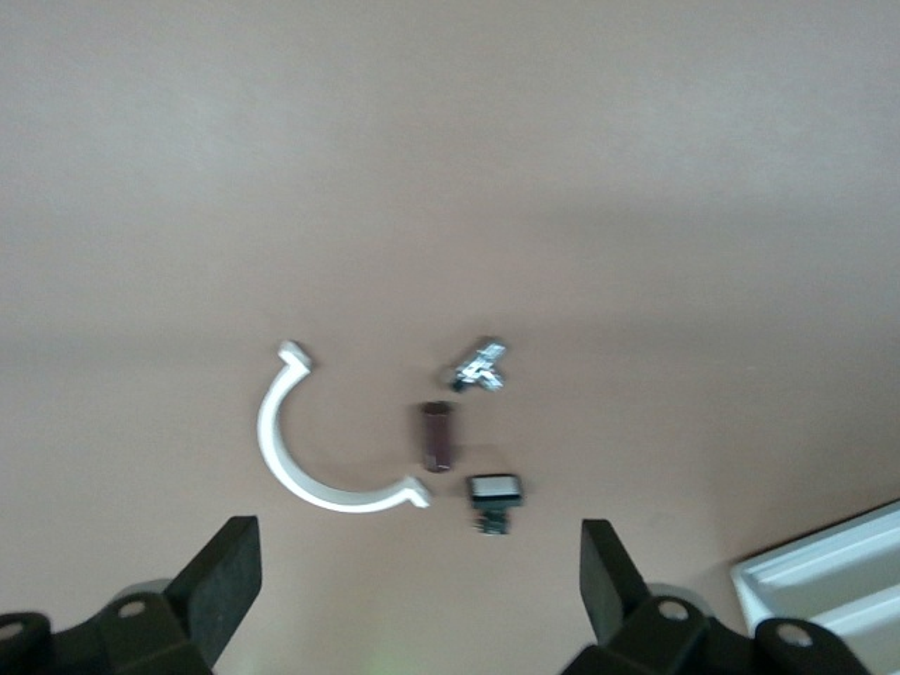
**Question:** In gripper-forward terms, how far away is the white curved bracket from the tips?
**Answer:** 13.4 inches

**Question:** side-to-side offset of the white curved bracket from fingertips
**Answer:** left by 5.5 inches

